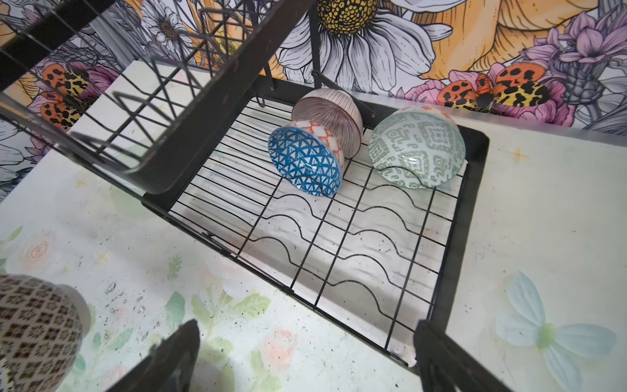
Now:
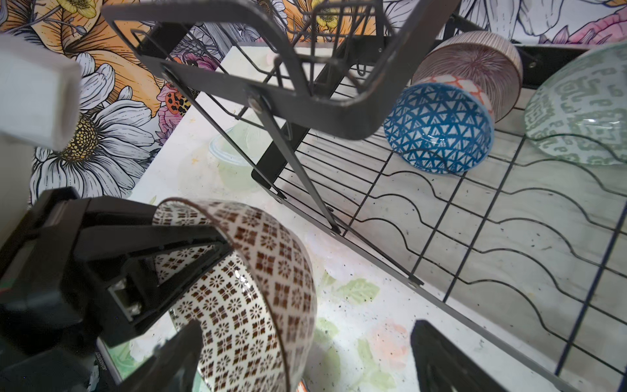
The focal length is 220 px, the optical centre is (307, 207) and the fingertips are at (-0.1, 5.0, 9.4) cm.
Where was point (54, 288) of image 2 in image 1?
out of view
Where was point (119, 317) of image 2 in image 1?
out of view
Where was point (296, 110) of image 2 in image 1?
[103, 169]
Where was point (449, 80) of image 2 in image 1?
[306, 125]
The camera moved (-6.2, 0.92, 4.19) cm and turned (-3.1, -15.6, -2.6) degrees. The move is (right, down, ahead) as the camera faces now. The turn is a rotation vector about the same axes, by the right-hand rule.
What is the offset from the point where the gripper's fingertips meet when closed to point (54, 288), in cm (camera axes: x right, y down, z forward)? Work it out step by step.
Same point in image 1: out of view, so can't triangulate
Depth ≈ 8.8 cm
Right of the camera ≈ -10.1 cm
Down from the camera ≈ 3.0 cm
From the fingertips = (right, down, depth) - fingertips = (-10.1, 3.0, 8.8) - (-0.1, 5.0, 9.4) = (-10.0, -2.0, -0.6) cm
Between the fingers? no
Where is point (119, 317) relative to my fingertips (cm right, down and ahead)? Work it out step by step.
Same point in image 1: out of view, so can't triangulate
Depth ≈ 11.8 cm
Right of the camera ≈ -10.1 cm
Down from the camera ≈ 5.5 cm
From the fingertips = (right, down, depth) - fingertips = (-10.1, 5.5, 11.8) - (-0.1, 5.0, 9.4) = (-10.0, 0.5, 2.4) cm
Between the fingers? no
